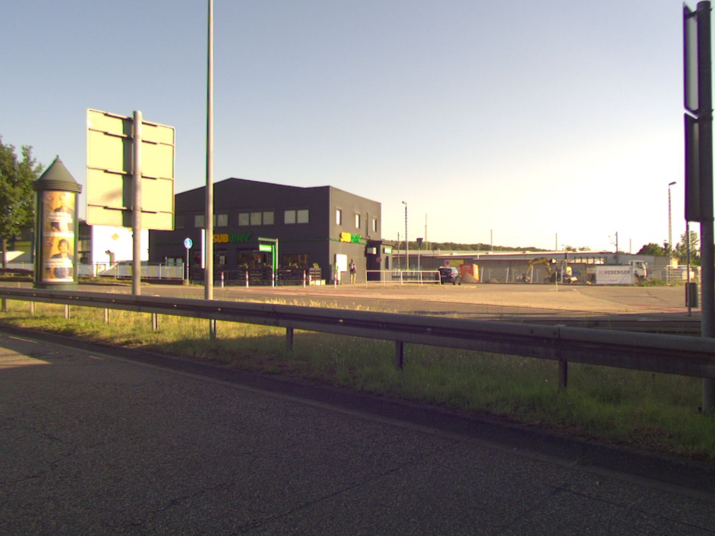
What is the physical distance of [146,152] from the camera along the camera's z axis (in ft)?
53.3

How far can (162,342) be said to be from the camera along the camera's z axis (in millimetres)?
8988

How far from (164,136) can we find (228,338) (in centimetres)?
926

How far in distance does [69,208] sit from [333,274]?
22.0 metres

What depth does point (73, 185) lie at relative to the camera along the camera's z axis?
22.3 metres

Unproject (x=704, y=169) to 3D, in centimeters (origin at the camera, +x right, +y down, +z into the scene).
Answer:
(299, -83, 463)

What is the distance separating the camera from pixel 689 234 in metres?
16.3

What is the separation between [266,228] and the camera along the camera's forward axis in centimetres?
4462

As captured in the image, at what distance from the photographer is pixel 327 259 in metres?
42.3

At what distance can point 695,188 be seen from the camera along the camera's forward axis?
467 cm

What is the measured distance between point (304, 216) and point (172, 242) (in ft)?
42.4

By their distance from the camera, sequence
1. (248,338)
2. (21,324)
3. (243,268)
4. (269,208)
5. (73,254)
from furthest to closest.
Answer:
(269,208), (243,268), (73,254), (21,324), (248,338)

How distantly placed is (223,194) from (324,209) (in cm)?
943

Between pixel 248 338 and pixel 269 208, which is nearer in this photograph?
pixel 248 338

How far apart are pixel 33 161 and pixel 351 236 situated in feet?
78.6

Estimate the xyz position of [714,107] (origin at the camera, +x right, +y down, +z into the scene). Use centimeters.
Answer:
(306, -134, 459)

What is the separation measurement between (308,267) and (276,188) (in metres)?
6.94

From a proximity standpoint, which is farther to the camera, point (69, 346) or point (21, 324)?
point (21, 324)

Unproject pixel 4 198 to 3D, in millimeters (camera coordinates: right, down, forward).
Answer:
(-24631, -4768, 39968)

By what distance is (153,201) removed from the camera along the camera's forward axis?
53.9 feet

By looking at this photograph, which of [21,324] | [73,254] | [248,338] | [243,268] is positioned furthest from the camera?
[243,268]

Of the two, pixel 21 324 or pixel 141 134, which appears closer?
pixel 21 324

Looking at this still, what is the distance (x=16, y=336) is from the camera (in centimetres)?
1221
